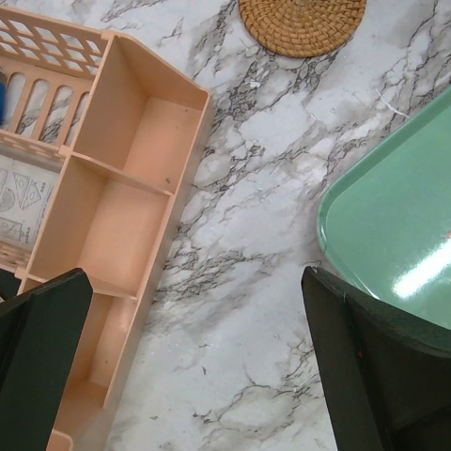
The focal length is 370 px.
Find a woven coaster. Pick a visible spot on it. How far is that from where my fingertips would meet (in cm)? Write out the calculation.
Where the fingertips would meet: pixel (195, 276), depth ~ 14.9 cm
Woven coaster: pixel (300, 28), depth ~ 31.0 cm
Ahead = object depth - fingertip depth = 31.0 - 14.9 = 16.1 cm
Right of the fingertips ~ 8.1 cm
Down from the fingertips ~ -18.9 cm
Distance = sqrt(ahead**2 + right**2 + down**2) = sqrt(16.1**2 + 8.1**2 + (-18.9)**2) = 26.1 cm
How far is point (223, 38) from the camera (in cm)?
32.1
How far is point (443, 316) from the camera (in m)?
0.28
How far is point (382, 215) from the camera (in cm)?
29.1
